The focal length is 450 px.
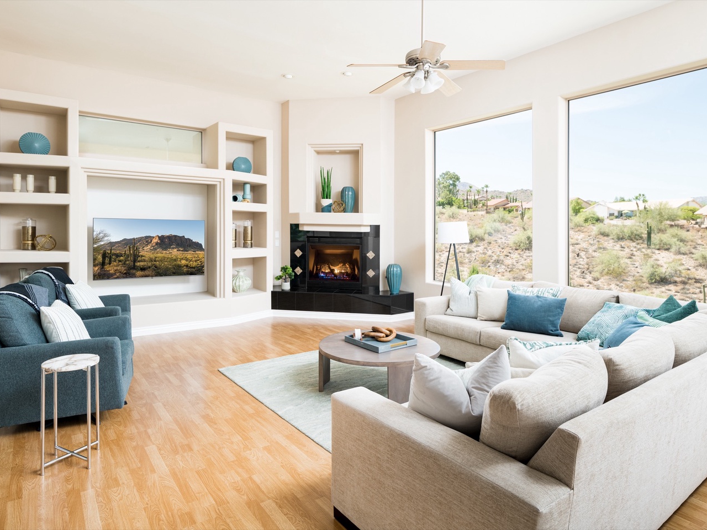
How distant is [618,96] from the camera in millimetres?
4383

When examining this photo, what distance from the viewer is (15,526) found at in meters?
1.83

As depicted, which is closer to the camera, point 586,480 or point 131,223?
point 586,480

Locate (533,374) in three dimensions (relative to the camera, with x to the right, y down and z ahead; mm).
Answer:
(605, 368, 1551)

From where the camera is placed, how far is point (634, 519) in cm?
163

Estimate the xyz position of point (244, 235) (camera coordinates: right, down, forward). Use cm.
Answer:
(-155, -42, 637)

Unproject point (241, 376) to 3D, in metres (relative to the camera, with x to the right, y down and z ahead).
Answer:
(-0.96, 0.95, 3.81)

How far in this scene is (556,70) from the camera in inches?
186

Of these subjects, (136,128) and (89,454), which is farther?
(136,128)

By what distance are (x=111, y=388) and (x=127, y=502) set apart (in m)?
0.93

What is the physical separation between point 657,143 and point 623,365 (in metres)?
3.32

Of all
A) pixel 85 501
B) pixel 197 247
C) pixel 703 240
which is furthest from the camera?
pixel 197 247

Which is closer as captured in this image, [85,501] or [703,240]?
[85,501]

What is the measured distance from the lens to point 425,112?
6.22 metres

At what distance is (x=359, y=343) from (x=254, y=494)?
147 cm

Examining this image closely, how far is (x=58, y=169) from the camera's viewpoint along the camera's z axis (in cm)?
491

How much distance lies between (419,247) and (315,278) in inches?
63.5

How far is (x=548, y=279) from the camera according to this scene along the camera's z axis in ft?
16.1

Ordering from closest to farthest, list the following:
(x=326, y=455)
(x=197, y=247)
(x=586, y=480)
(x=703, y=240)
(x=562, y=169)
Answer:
(x=586, y=480) < (x=326, y=455) < (x=703, y=240) < (x=562, y=169) < (x=197, y=247)

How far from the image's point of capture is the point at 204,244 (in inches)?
236

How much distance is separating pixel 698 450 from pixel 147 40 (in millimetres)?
5346

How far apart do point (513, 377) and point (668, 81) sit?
3747mm

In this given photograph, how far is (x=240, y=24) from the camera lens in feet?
13.8
